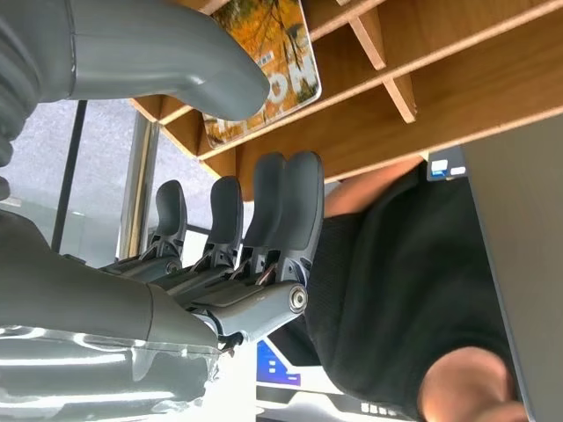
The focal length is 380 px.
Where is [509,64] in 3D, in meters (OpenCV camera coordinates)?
(0.082, -0.053, 0.139)

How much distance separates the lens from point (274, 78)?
0.14 m

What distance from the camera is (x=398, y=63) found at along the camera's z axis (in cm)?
13.3

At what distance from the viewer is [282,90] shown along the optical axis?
135mm

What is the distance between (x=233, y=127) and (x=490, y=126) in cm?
9.4

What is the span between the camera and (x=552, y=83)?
128 mm

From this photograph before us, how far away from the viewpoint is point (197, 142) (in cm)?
19.4

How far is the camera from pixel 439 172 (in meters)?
0.49

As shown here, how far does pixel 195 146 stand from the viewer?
0.633 ft

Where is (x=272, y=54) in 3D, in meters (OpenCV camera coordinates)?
(-0.003, -0.056, 0.136)

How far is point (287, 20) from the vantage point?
13.1 centimetres

